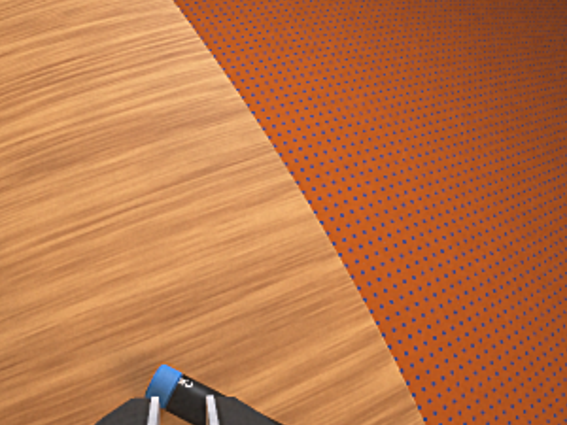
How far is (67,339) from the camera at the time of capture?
0.198 metres

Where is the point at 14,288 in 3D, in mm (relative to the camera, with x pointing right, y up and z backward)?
(-123, -32, -204)

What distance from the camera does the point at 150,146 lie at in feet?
0.852

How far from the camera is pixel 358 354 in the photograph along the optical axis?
0.226m

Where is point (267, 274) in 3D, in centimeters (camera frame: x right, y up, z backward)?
(-0.8, -2.9, -23.6)

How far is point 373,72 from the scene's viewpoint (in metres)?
1.272

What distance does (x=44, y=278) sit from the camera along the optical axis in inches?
8.26

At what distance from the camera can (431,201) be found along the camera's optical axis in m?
1.093

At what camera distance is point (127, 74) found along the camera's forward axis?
284 mm

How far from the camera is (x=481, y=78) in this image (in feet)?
4.554

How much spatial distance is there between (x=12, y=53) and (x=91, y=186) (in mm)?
123
